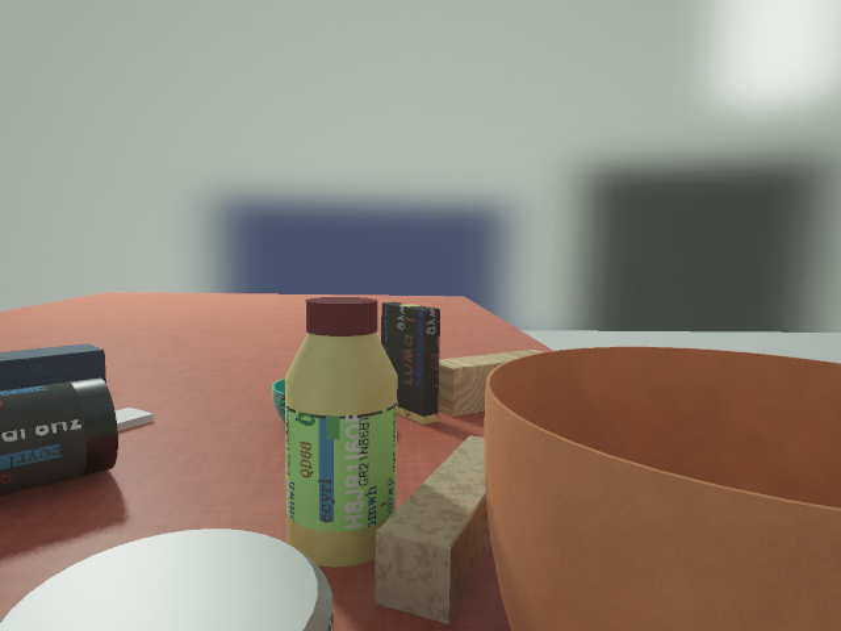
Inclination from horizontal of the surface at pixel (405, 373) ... 90 degrees
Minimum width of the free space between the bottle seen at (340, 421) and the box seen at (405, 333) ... 13.8 centimeters
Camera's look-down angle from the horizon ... 7 degrees
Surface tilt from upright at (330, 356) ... 27 degrees
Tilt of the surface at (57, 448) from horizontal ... 88 degrees
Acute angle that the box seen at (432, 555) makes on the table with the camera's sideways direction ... 68 degrees
